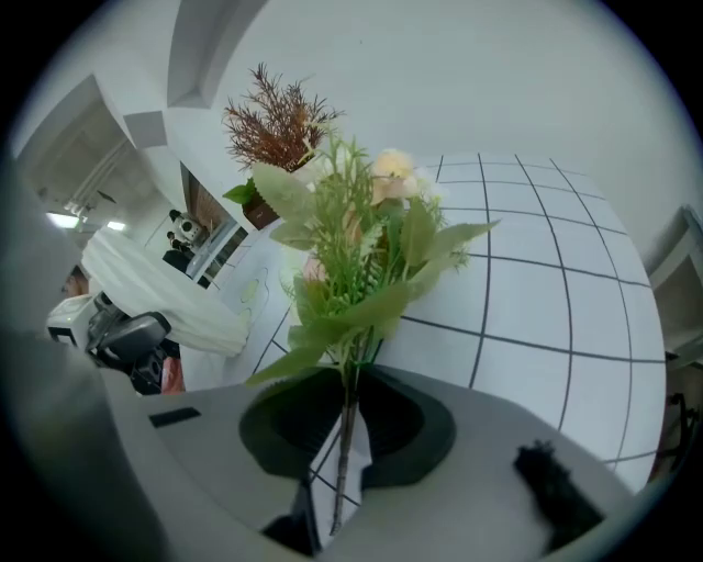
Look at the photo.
Tell me if the spot at (233, 292) is nearer to the camera than 0.2 m. Answer: No.
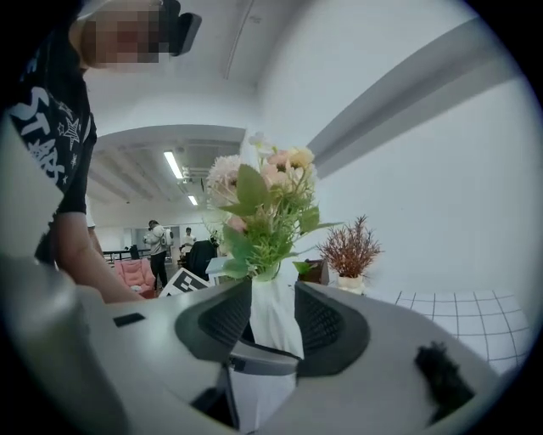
Tell me if the spot at (203, 268) is nearer to the camera than 1 m. Answer: No.
